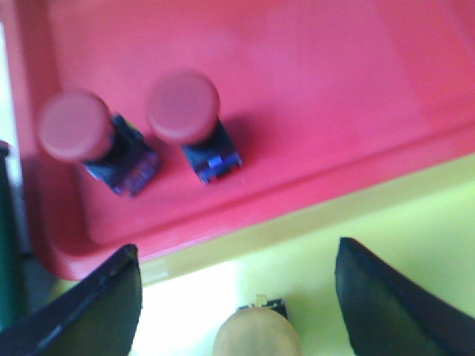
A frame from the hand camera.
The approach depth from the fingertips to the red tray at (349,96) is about 16.1 cm.
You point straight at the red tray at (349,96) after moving 7.5 cm right and 2.9 cm up.
